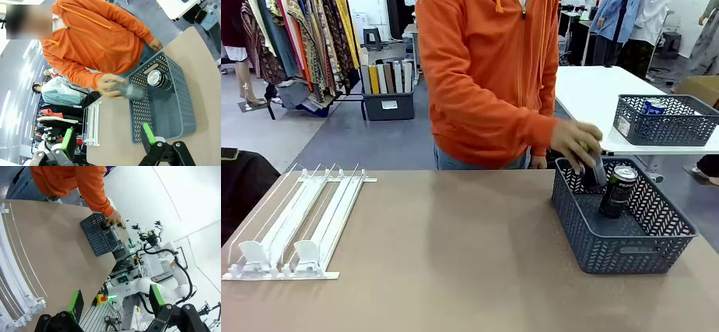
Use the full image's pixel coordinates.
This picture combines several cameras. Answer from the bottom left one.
<question>The surface at (120, 270) closer than 7 meters to the lens? Write 1 for yes and 0 for no.</question>
<answer>1</answer>
<question>Between the basket at (98, 233) and the surface at (58, 282), what's closest to the camera?</question>
<answer>The nearer one is the surface at (58, 282).</answer>
<question>which one is more distant the surface at (20, 214) or the surface at (181, 229)</question>
<answer>The surface at (181, 229) is deeper.</answer>
<question>What's the distance between the basket at (98, 233) and the surface at (181, 229)? I need it in metres.</question>
<answer>~3.78 meters</answer>
<question>Give me the depth of the surface at (156, 199). I need it in metres.</question>
<answer>About 3.63 meters.</answer>
